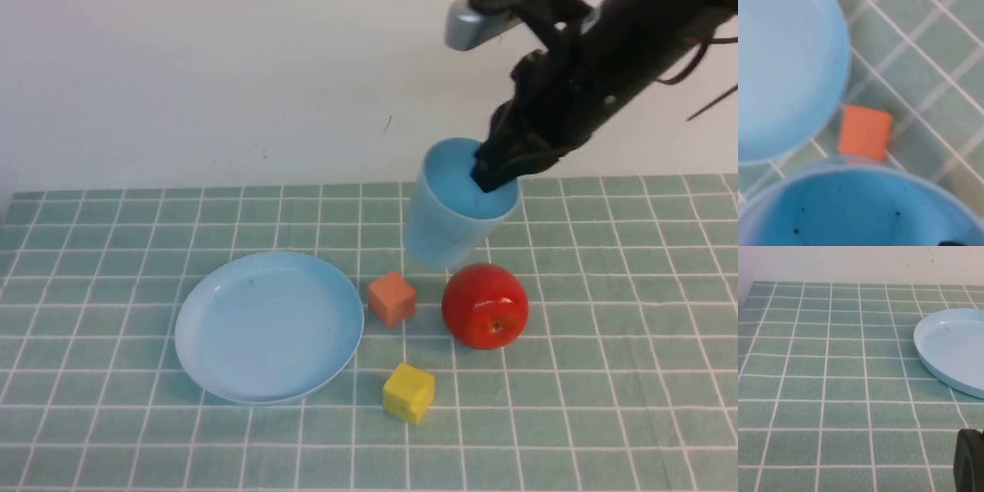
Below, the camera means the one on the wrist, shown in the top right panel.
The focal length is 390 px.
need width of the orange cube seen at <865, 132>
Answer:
Maybe 0.040m.
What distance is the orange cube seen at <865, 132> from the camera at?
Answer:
Its depth is about 0.322m.
